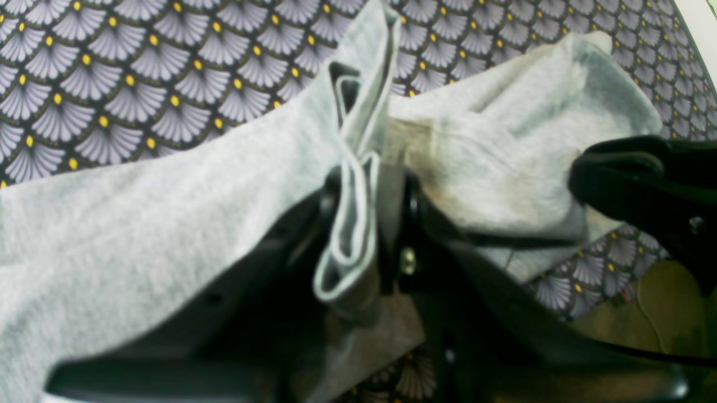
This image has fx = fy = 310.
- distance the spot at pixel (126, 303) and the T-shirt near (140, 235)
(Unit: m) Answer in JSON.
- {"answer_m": 0.032}
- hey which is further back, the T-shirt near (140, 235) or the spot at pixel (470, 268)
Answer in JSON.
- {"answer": "T-shirt near (140, 235)"}
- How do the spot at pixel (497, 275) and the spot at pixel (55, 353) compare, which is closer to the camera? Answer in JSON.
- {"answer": "spot at pixel (497, 275)"}
